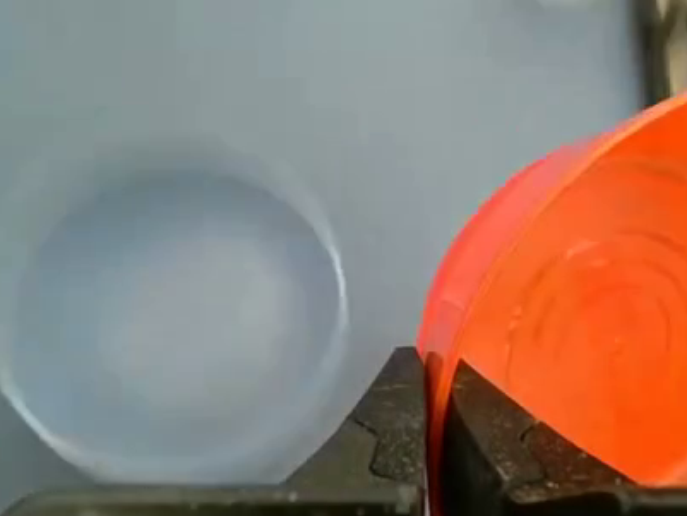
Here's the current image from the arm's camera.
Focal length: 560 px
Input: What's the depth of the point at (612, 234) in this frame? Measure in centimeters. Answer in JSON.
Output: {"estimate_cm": 13.4}
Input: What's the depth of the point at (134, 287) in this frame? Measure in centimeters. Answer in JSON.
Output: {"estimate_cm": 33.2}
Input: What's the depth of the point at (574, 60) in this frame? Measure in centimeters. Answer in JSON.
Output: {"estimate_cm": 46.5}
